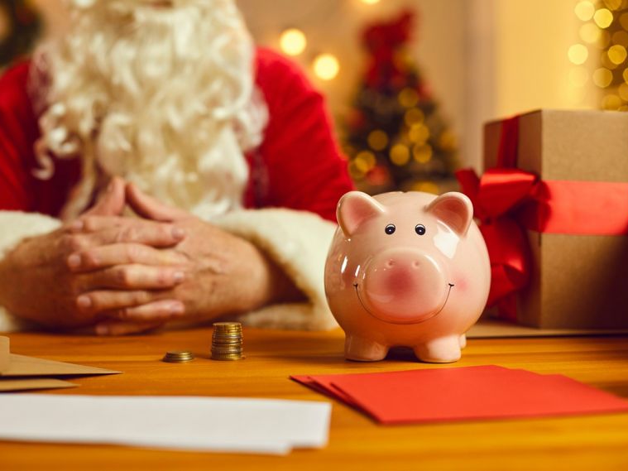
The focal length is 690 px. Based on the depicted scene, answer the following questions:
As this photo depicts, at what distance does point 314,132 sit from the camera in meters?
1.58

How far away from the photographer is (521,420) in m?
0.49

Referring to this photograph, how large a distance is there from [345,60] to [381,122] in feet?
2.11

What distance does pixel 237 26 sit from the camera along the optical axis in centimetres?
161

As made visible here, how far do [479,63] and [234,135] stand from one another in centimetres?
297

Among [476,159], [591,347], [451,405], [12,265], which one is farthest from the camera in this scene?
[476,159]

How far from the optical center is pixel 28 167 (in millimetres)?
1548

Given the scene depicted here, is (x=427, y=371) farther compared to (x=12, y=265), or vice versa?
(x=12, y=265)

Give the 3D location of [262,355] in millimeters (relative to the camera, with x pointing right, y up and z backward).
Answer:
(-55, -128, -736)

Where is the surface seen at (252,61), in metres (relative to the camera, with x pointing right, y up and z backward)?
(-0.14, 0.41, -1.61)

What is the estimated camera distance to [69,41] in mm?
1553

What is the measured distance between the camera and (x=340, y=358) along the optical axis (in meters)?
0.72

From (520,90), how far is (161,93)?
2934 millimetres

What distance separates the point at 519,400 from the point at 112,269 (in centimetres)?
56

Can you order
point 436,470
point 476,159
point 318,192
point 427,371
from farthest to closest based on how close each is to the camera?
point 476,159
point 318,192
point 427,371
point 436,470

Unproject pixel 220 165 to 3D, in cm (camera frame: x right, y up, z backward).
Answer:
(-20, 15, -146)

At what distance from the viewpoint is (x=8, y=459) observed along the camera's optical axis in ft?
1.30

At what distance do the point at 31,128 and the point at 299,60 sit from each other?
2953 mm

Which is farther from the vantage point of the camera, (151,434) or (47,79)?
(47,79)

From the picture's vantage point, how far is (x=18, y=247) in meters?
0.99

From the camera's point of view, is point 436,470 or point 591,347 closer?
point 436,470

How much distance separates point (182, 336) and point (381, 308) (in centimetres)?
34

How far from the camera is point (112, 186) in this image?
103 centimetres
